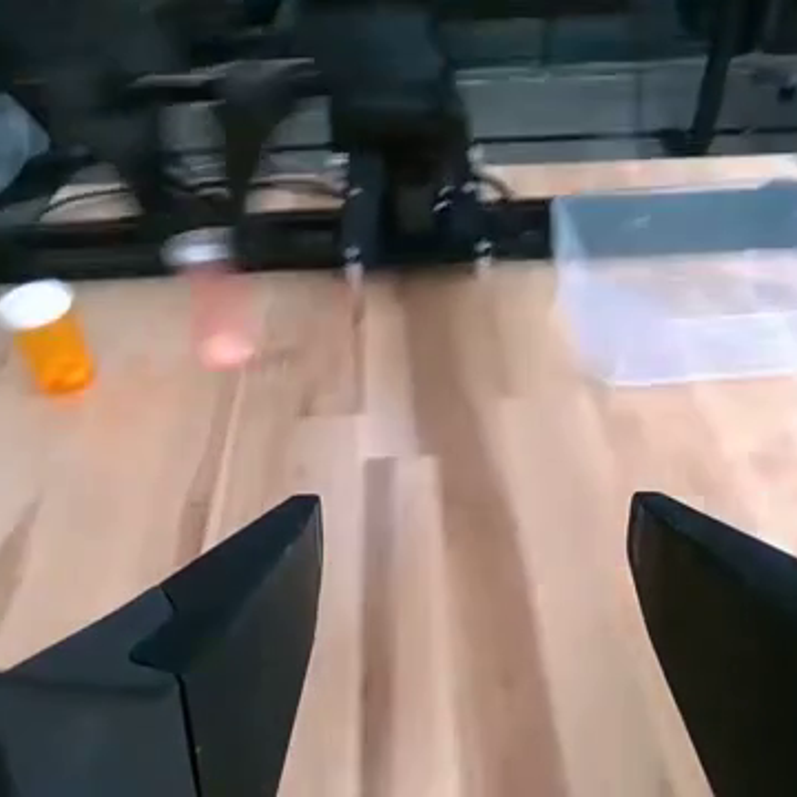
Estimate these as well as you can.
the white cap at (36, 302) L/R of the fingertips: left
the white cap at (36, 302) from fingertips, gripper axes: left 10.0 inches, down 1.9 inches, forward 13.8 inches
